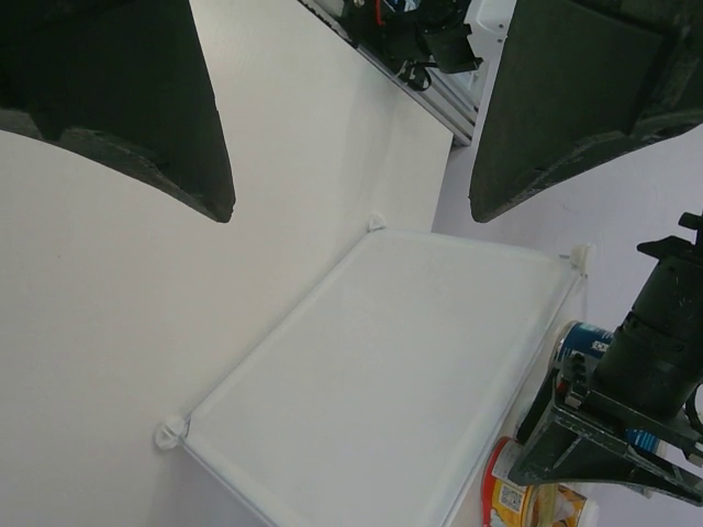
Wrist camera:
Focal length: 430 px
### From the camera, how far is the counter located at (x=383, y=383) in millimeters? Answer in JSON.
{"estimate_mm": 434}

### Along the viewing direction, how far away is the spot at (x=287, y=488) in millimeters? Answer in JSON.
{"estimate_mm": 378}

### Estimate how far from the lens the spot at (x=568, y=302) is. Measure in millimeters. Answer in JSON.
{"estimate_mm": 462}

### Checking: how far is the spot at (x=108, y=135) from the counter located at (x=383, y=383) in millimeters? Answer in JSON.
{"estimate_mm": 395}

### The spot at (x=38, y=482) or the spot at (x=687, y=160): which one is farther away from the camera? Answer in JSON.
{"estimate": "spot at (x=687, y=160)"}

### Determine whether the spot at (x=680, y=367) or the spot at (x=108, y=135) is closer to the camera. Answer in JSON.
{"estimate": "spot at (x=108, y=135)"}

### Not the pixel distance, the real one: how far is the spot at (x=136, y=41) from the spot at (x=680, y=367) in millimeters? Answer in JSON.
{"estimate_mm": 343}

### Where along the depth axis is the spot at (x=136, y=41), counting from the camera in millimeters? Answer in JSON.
{"estimate_mm": 80}

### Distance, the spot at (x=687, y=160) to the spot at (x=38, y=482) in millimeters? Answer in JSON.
{"estimate_mm": 897}

